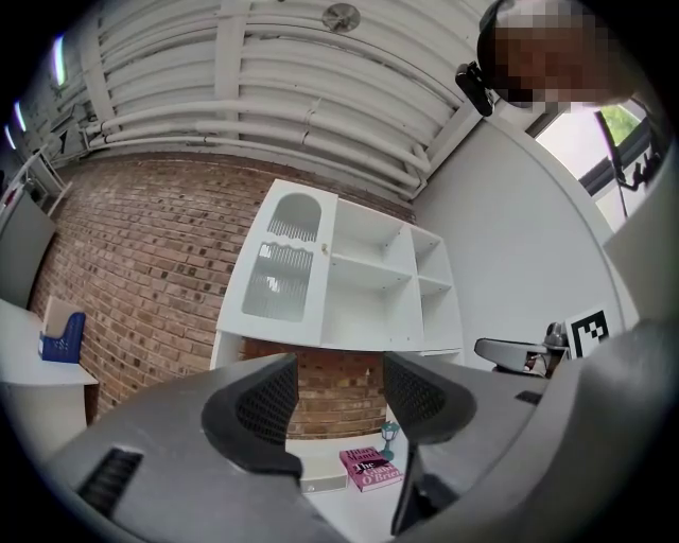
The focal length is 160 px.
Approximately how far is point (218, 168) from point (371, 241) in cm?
132.7

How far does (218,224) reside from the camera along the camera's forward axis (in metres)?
0.795

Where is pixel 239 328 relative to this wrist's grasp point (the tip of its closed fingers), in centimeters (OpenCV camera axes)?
(-28.9, 10.7, 27.7)

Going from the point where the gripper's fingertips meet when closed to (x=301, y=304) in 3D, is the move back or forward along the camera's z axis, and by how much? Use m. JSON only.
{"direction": "forward", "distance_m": 0.366}

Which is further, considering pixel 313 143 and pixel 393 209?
pixel 393 209

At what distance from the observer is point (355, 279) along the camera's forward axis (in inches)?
30.01

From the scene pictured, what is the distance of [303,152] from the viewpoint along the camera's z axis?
108.6cm

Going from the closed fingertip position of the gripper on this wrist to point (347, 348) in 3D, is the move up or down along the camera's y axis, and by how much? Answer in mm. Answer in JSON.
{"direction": "down", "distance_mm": 193}

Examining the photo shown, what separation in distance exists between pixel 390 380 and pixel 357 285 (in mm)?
754

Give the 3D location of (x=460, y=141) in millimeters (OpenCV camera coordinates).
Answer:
(1081, -1163, 990)

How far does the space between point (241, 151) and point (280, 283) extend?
140.0 centimetres

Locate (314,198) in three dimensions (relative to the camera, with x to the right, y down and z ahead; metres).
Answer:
(-0.114, -0.319, 0.665)

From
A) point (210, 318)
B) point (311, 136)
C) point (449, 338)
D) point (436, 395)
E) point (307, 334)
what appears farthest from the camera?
point (311, 136)

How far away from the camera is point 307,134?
94.8cm

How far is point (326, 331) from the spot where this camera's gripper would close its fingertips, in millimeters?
636

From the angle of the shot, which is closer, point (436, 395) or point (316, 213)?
point (436, 395)

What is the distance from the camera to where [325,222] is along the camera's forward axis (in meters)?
0.627

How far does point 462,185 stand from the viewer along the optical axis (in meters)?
0.991

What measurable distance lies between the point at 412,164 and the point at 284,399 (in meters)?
1.457

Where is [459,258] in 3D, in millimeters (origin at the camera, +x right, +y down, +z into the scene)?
(824, -87, 952)

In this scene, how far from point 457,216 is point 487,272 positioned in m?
0.497

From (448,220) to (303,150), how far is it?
127.3 centimetres

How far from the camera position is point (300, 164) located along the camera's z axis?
3.968 ft

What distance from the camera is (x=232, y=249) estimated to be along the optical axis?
77.6 cm

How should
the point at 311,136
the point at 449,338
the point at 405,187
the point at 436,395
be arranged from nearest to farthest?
the point at 436,395 < the point at 449,338 < the point at 311,136 < the point at 405,187

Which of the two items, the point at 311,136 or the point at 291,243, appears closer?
the point at 291,243

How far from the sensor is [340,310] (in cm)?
76.3
